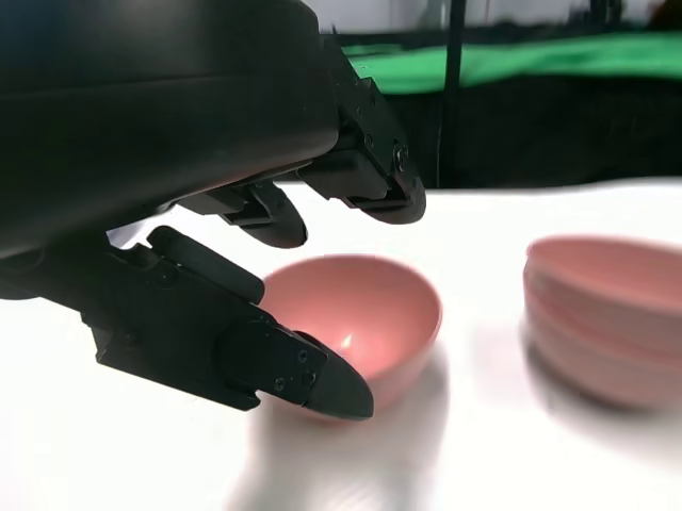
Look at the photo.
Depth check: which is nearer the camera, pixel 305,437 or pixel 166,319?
pixel 166,319
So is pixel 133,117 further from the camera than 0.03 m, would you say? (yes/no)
Yes.
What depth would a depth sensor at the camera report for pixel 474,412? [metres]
0.248
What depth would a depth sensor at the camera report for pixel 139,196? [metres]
0.065
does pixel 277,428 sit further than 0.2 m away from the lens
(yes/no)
Yes.
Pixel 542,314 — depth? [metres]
0.249
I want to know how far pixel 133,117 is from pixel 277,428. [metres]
0.224
